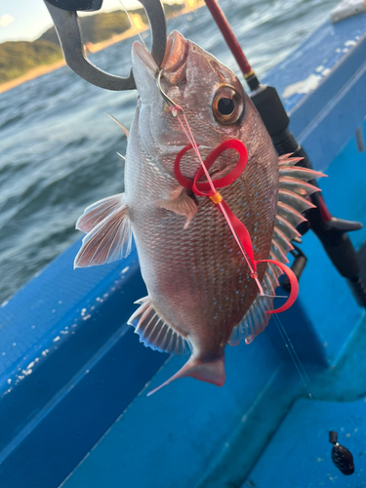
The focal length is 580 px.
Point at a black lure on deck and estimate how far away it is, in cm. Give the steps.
Location: (341, 455)
Edge pixels: (330, 431), (349, 473)
Size in pixels = √((349 - 330)² + (473 - 431)²) = 46 px
Physical size ≈ 4.5 cm
Depth = focal length × physical size / size in pixels = 580 × 4.5 / 46 = 56.7 cm
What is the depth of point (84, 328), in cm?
49.0
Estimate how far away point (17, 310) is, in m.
0.543
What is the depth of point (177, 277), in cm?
43.4
